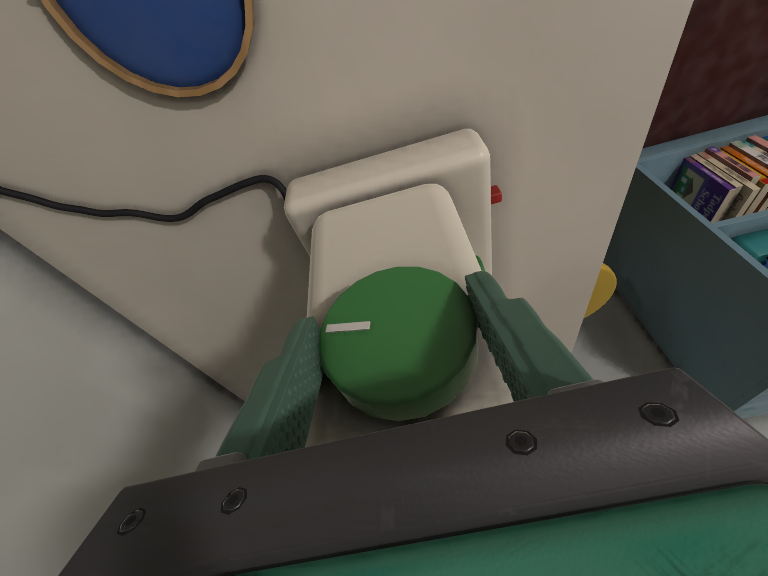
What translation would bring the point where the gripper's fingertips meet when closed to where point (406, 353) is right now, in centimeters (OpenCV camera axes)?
(0.5, 1.3, -2.1)

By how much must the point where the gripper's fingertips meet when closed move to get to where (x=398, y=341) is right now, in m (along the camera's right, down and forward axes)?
(0.002, 0.009, -0.017)

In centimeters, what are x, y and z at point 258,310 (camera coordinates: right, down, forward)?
(-15.2, 2.7, 41.0)

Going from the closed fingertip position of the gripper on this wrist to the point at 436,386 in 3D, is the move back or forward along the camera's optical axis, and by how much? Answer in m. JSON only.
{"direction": "back", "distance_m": 0.032}

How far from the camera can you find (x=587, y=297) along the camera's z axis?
1.509 ft

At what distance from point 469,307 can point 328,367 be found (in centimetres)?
6.2

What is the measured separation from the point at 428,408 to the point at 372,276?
6.5 centimetres

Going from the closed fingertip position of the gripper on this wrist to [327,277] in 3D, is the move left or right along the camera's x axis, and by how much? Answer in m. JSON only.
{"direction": "left", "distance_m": 0.037}

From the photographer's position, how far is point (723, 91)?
40.86 inches

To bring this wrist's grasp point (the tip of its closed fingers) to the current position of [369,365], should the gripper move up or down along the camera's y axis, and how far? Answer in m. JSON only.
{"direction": "down", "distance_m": 0.018}

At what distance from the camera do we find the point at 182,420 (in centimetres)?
46.2

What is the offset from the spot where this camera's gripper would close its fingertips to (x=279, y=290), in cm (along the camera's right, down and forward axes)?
(-12.4, -0.9, 23.5)

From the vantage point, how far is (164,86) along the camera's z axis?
224 mm

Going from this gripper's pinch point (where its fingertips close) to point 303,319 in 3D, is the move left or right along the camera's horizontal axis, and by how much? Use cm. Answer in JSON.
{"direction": "left", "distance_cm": 4.0}

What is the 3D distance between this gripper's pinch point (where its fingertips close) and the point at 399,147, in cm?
17.8

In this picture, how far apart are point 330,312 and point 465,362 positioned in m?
0.064

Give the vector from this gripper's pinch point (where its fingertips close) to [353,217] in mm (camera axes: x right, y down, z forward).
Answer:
(-25, -60, 78)

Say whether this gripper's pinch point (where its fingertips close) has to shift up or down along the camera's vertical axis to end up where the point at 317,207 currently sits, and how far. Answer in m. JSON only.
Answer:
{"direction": "up", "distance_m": 0.072}

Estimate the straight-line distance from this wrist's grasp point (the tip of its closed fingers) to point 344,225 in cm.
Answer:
9.7

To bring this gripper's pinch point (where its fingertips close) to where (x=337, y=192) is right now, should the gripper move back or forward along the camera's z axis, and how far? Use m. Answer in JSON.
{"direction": "forward", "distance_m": 0.098}
